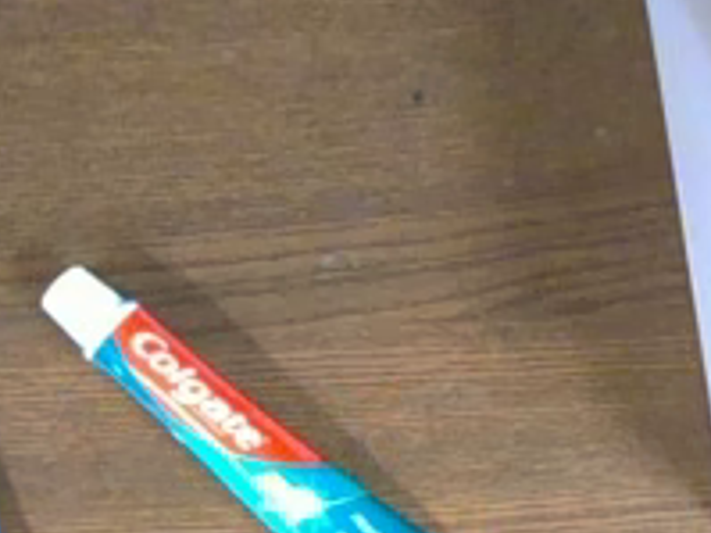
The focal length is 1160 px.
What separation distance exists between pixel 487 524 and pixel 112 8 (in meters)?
0.203

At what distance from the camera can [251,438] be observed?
33.3cm

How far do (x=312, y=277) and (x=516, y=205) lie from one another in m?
0.069

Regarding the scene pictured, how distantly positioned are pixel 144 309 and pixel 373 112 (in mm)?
97

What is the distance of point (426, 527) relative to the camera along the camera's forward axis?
34.8cm

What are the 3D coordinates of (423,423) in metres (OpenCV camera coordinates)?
(0.021, 0.047, 0.354)

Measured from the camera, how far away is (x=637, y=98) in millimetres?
379

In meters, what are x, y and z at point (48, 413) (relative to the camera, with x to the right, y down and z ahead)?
(-0.091, 0.043, 0.351)

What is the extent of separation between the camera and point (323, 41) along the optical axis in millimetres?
380

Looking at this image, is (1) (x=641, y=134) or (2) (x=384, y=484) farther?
(1) (x=641, y=134)

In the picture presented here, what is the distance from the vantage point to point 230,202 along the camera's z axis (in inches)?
14.46

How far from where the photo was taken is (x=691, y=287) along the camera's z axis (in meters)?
0.365

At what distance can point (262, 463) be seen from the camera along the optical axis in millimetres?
332

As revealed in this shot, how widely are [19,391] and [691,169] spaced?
0.706 ft

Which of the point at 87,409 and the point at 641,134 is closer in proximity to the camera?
the point at 87,409

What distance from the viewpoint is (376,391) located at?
356mm

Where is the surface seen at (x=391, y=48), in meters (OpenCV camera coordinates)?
(0.012, -0.072, 0.380)

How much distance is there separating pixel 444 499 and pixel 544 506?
0.099 ft

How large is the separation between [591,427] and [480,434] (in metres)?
0.034

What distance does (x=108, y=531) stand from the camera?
13.56 inches
